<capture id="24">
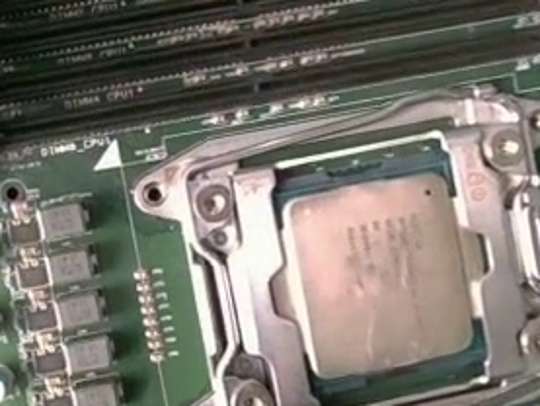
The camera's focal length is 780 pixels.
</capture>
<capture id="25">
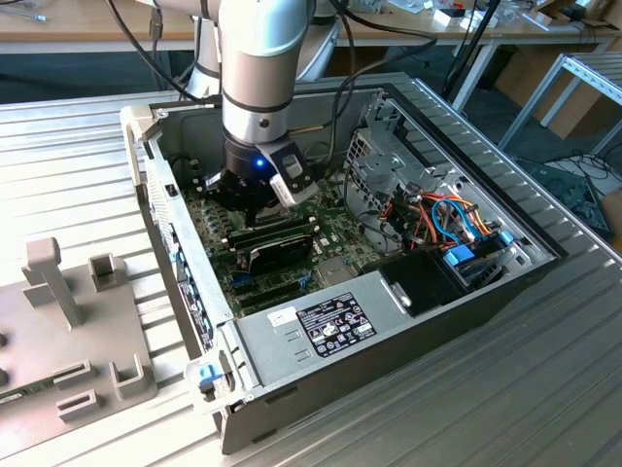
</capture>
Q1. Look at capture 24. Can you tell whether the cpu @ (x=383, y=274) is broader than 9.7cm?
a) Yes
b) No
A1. b

